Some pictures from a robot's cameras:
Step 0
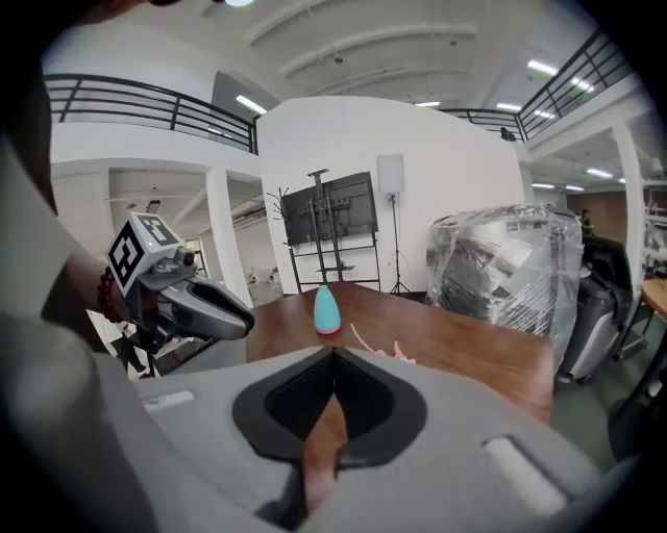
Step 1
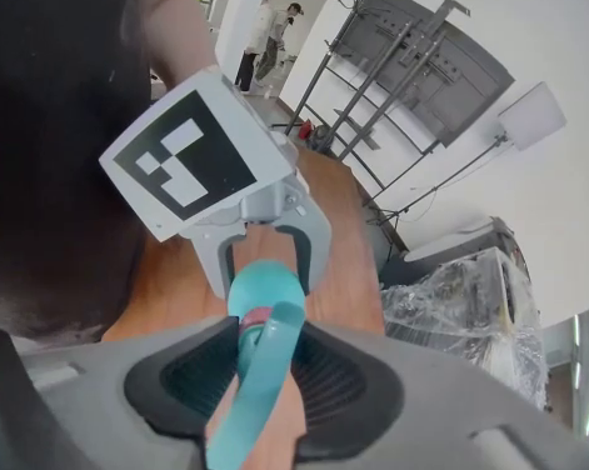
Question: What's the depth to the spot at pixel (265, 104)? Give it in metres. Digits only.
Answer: 2.05

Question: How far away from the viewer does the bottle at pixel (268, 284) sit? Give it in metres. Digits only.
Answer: 0.16

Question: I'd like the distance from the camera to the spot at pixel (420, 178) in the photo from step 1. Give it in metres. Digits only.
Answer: 1.33

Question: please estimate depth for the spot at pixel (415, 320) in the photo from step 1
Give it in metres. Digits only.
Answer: 0.48

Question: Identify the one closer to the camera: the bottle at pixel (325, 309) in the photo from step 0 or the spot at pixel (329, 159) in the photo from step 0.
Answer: bottle at pixel (325, 309) in the photo from step 0

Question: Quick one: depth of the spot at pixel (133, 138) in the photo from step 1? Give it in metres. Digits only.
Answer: 0.05

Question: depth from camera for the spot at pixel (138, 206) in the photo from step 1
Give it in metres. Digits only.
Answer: 0.08

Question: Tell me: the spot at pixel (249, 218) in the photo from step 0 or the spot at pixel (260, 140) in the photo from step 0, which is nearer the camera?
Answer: spot at pixel (260, 140) in the photo from step 0

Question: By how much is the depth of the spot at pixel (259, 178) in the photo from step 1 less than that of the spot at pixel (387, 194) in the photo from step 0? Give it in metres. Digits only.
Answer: 1.54

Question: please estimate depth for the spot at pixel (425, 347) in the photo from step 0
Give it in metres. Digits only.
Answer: 0.33

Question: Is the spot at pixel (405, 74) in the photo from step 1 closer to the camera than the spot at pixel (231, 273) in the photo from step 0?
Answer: Yes.

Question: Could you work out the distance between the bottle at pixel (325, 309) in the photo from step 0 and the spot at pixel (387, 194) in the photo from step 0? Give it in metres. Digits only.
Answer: 1.63

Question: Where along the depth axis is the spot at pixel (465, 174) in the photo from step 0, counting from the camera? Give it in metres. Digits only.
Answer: 1.35

